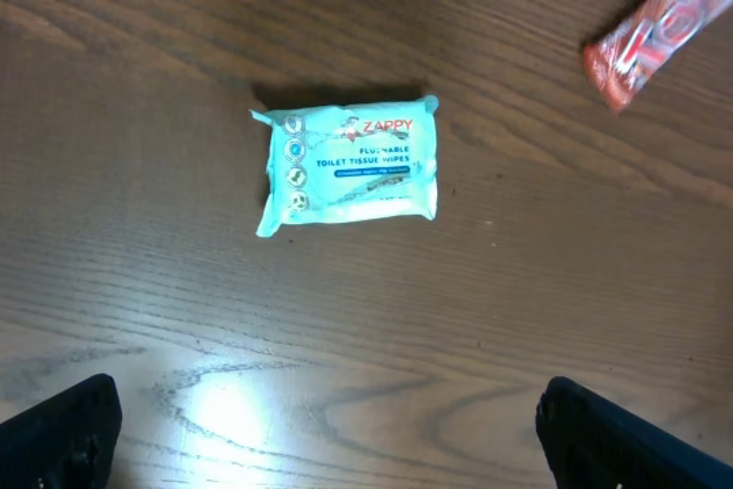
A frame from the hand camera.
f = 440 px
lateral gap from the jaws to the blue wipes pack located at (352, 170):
Right: 17 millimeters
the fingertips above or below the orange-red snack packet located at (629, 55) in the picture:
Below
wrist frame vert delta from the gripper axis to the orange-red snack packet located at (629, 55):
Up: 56 millimeters
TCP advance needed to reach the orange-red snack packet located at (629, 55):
293 millimeters
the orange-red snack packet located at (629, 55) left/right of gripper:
Right
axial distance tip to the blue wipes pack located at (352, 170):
197 millimeters
